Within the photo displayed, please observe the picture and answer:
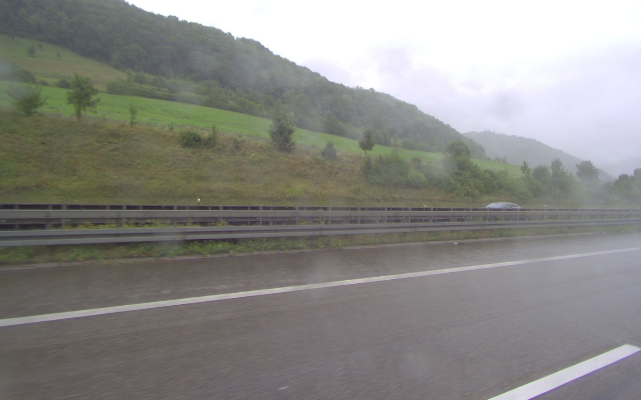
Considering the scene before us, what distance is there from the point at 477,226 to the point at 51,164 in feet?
105

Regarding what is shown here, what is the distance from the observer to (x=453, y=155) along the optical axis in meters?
58.8

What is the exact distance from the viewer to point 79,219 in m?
8.65

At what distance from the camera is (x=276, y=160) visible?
42173mm

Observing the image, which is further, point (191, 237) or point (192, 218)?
point (192, 218)

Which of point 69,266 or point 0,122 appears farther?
point 0,122

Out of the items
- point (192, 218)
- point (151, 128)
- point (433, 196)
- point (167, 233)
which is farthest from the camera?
point (433, 196)

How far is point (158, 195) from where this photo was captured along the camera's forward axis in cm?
2965

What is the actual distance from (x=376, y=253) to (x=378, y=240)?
1.38 feet

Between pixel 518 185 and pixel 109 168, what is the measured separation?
58.0 m

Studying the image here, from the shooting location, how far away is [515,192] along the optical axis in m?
58.2

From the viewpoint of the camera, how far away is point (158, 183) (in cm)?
3070

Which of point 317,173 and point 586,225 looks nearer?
point 586,225

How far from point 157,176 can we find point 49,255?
2540 cm

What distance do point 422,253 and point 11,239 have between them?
1185cm

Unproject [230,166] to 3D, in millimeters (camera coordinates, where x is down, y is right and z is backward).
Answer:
(-3328, -9469, -37566)

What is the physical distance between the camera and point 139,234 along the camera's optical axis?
8.58m

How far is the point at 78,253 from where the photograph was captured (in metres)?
8.04

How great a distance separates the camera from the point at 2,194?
966 inches

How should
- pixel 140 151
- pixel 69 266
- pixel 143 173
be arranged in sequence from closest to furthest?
pixel 69 266
pixel 143 173
pixel 140 151

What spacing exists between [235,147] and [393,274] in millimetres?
37819

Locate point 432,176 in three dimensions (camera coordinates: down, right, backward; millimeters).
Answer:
(-3267, 16329, -51968)

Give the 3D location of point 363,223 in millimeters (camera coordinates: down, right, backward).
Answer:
(769, 1439, -11882)
